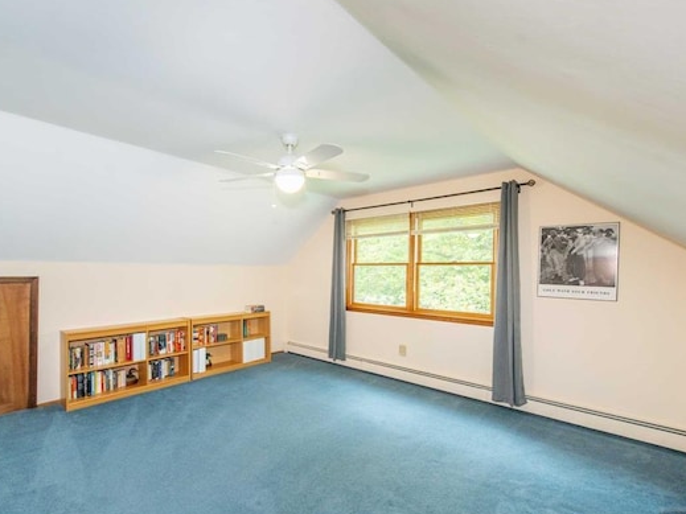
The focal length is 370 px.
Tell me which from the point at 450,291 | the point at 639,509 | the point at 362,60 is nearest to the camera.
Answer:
the point at 362,60

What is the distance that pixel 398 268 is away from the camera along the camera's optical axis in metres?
4.94

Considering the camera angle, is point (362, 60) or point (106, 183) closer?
point (362, 60)

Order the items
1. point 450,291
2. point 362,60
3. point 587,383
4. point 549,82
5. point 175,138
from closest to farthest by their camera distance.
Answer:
point 549,82 → point 362,60 → point 175,138 → point 587,383 → point 450,291

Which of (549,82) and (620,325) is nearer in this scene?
(549,82)

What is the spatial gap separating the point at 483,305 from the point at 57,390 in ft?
15.5

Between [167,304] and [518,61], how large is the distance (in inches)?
185

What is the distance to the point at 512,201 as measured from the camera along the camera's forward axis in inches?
151

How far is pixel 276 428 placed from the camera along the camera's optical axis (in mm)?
3233

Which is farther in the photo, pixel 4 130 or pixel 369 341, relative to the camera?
pixel 369 341

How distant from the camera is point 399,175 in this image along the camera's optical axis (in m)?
4.13

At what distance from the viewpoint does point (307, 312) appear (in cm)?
588

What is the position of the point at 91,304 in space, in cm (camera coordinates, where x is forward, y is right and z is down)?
(397, -287, 54)

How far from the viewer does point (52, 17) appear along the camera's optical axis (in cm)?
149

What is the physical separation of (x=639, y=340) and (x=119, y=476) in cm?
428

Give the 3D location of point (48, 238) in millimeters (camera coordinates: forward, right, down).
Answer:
(3414, -2904, -180)

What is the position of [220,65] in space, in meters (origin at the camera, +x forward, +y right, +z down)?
(1.88, -0.64, -0.99)

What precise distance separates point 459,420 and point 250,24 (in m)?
3.57

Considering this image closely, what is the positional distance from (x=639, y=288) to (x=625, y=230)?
1.69ft

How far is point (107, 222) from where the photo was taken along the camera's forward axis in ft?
11.9

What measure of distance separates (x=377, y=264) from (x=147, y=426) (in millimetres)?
3309

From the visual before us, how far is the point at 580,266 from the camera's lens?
3.59 meters

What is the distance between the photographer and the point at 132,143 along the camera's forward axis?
120 inches
